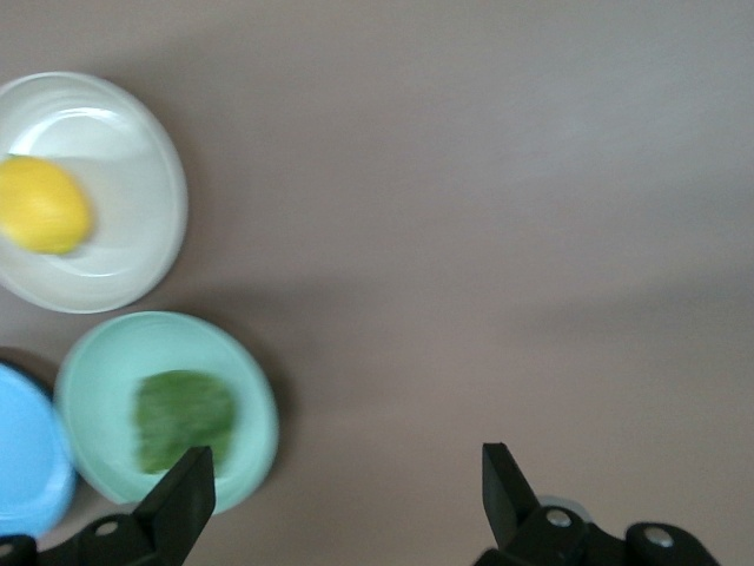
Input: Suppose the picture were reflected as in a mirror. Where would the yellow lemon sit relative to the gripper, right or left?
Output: Right.
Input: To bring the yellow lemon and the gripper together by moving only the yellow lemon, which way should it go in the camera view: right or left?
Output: Right.
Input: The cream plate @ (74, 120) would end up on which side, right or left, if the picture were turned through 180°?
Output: Right.
